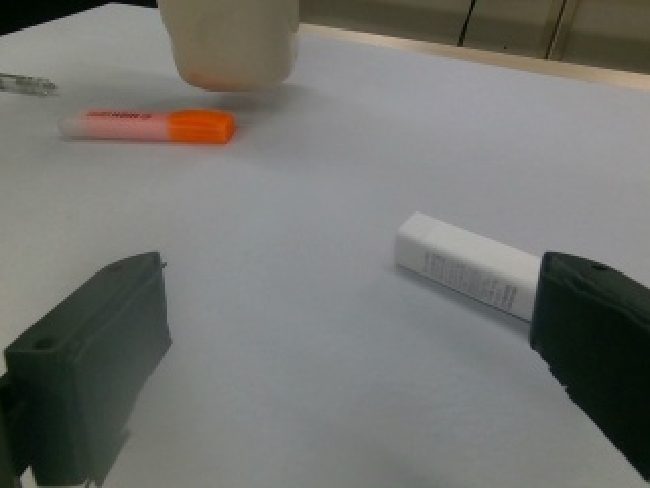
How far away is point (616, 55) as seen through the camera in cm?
126.0

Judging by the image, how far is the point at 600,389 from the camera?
79 mm

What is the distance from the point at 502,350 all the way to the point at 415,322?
0.110 feet

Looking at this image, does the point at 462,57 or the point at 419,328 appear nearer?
the point at 419,328

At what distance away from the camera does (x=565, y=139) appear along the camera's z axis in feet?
0.941

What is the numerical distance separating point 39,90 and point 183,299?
0.943 ft

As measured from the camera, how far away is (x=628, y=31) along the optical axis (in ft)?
3.992

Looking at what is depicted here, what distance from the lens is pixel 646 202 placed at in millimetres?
236

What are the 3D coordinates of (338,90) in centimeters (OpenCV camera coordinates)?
(1.0, -12.2, 35.1)

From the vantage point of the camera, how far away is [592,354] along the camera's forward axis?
80 millimetres

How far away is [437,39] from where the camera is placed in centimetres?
142.5

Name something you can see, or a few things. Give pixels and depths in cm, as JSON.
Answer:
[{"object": "orange highlighter", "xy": [151, 127], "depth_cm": 28.7}, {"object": "white tube", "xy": [468, 267], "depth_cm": 17.7}]

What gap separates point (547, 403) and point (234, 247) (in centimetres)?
14.4

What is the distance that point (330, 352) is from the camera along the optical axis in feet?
0.550

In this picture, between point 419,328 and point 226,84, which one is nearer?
point 419,328

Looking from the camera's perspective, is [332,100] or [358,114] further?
[332,100]

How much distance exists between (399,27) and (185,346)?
153.0cm

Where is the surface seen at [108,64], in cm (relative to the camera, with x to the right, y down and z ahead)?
(-20.6, -17.1, 41.0)
